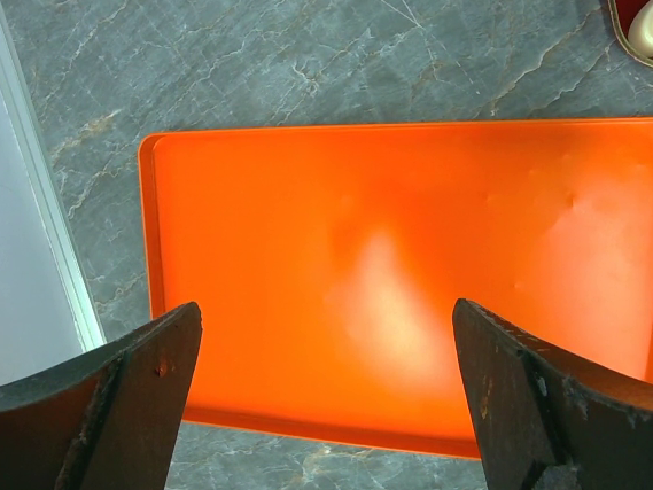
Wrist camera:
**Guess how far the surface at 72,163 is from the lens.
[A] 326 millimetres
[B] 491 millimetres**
A

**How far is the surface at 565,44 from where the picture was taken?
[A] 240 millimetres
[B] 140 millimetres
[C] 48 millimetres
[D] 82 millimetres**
A

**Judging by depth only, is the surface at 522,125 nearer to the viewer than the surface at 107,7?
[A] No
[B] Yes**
B

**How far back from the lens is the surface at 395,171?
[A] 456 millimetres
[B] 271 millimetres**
B

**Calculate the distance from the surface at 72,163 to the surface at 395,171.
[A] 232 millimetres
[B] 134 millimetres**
A

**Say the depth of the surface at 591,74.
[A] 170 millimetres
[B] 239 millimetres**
B

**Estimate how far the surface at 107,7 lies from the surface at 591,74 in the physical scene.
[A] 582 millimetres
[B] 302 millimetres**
B

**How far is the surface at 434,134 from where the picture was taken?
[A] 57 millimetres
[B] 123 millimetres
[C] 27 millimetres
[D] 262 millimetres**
D

